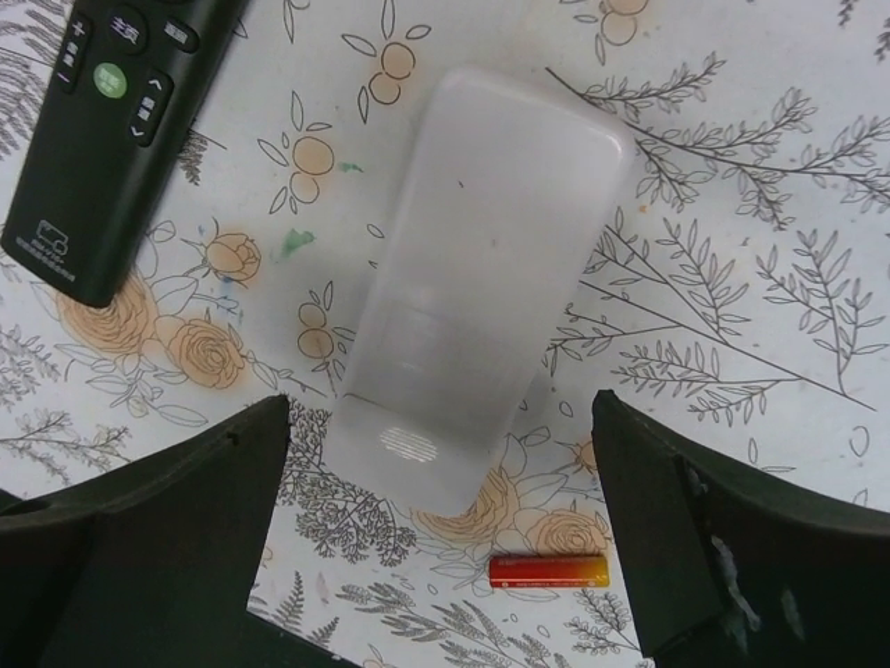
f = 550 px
### if the hand moves 3 cm straight ahead, does it still fall short of the black remote seen at (136, 63)
Write 1 for yes and 0 for no.
1

### which way to nudge the arm for the red-orange battery seen at (508, 571), left or right
right

### Relative to the TCP, is the black remote seen at (136, 63) off to the right? Write 1 for yes and 0 for no.
0

